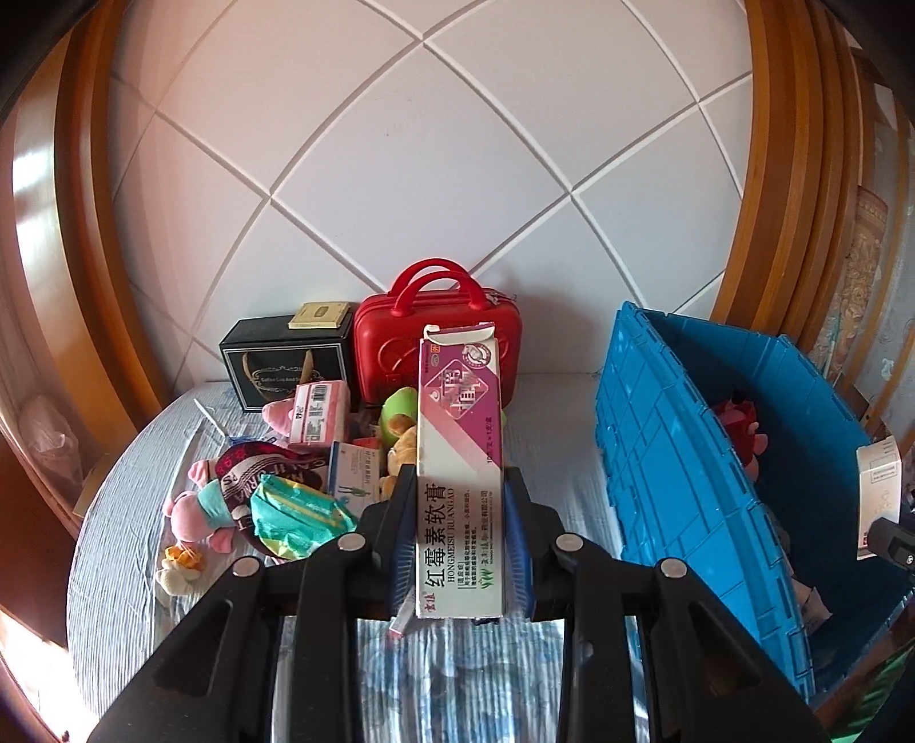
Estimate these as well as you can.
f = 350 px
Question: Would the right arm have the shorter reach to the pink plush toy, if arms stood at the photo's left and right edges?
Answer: no

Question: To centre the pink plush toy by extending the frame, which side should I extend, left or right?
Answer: left

